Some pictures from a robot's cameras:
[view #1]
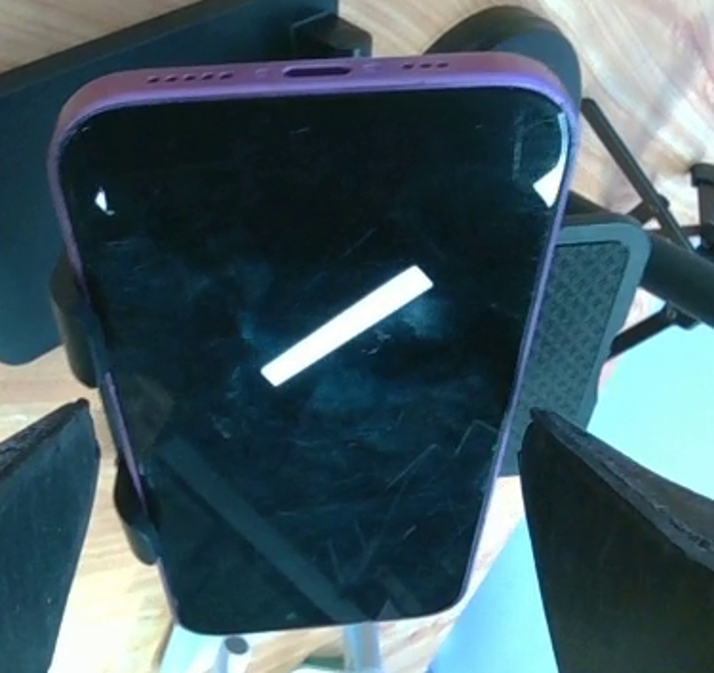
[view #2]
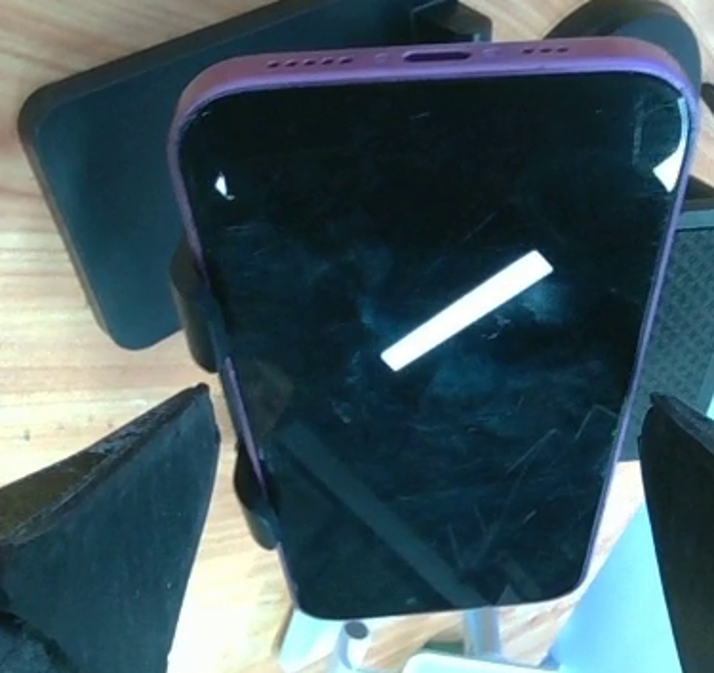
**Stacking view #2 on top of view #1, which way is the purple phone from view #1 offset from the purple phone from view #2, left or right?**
Left

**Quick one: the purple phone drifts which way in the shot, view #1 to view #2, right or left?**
Right

